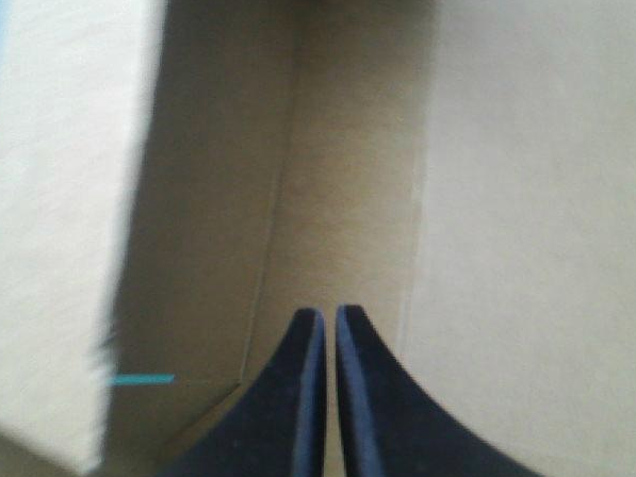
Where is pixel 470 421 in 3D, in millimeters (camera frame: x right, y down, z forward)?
(92, 110, 325)

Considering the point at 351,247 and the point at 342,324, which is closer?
the point at 342,324

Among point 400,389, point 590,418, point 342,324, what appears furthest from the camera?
point 590,418

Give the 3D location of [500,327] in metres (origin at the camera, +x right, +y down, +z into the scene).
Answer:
(0.111, 0.054, 0.326)

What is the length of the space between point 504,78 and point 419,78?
0.053 meters

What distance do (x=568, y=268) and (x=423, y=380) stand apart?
111mm

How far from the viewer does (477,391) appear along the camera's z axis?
32.6cm

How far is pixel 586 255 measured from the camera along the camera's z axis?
1.031ft

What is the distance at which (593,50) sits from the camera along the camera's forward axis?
0.320 metres

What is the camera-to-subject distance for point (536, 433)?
0.317 m

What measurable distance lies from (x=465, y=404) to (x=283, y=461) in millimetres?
288

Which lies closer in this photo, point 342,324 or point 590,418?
point 342,324

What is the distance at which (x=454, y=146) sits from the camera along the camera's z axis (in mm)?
337

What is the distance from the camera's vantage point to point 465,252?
33.3 cm

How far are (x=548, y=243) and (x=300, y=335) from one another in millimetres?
261

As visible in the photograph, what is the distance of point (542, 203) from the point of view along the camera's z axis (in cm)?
32.1

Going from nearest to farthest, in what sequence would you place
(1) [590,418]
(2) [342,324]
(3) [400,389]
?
(3) [400,389] → (2) [342,324] → (1) [590,418]

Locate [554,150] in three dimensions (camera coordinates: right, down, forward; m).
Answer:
(0.144, -0.054, 0.320)

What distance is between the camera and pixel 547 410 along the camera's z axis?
0.316m

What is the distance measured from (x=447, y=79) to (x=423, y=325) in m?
0.161

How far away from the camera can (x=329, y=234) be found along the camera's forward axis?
0.357m

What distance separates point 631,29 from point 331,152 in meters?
0.199

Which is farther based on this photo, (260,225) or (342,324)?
(260,225)
